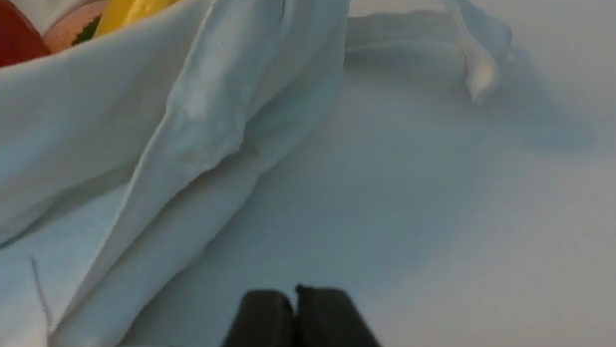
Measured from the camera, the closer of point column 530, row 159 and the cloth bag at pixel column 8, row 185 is the cloth bag at pixel column 8, row 185.
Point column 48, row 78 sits 23.9 cm from the camera.
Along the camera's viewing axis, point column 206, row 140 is 27.3 cm out.
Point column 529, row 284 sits 35.7 cm from the camera.
